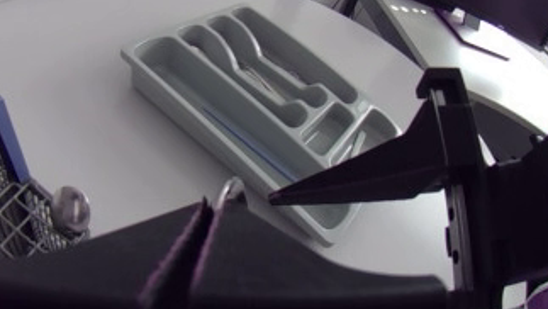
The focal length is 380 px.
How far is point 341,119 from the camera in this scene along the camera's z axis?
0.584m

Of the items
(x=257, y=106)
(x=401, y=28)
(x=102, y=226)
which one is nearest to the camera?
(x=102, y=226)

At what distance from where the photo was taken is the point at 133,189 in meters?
0.406

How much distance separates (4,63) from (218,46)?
32.2 cm

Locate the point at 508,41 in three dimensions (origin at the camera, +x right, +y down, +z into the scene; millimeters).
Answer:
(1089, -472, 1474)

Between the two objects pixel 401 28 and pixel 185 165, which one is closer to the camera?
pixel 185 165

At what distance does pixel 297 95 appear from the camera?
600mm

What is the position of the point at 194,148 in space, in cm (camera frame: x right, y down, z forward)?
(-10.0, -0.7, 47.6)

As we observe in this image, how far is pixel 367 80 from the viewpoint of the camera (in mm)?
745

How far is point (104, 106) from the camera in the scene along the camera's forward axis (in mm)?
461

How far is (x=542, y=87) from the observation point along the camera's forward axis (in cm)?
130.5

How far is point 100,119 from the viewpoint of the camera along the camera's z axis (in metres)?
0.447

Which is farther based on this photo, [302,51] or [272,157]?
[302,51]

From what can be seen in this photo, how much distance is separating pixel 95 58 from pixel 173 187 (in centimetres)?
24.5

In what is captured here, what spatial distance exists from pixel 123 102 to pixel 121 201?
6.00 inches

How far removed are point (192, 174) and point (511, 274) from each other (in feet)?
1.225

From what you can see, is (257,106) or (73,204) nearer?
(73,204)

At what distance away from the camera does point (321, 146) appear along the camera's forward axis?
55.3 centimetres

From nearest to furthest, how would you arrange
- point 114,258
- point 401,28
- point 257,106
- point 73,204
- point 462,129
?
point 114,258 → point 462,129 → point 73,204 → point 257,106 → point 401,28

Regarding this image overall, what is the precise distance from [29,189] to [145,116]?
0.254m

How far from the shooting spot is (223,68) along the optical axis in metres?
0.570

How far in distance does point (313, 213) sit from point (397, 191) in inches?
12.78

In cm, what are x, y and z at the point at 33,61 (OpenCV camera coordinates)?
(-34.0, -12.5, 45.6)
